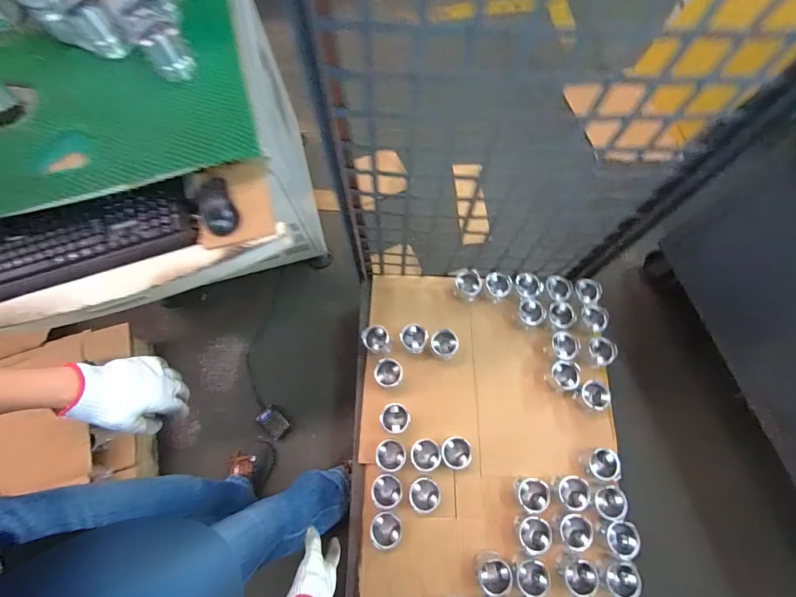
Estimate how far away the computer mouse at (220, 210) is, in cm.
65.5
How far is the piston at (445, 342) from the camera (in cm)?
104.6
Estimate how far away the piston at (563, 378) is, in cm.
99.5
